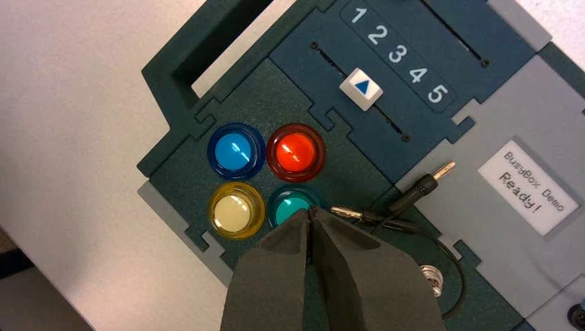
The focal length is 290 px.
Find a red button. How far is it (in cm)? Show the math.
Position in the image: (295, 148)
Edge pixels: (276, 152), (315, 152)
Size in the image = 315 - 276 = 39 px
True size ≈ 2.1 cm
Depth = focal length · true size / size in the image = 290 · 2.1 / 39 = 15.6 cm
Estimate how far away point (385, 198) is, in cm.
16.1
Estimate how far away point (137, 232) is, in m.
0.27
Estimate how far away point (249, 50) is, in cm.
16.4
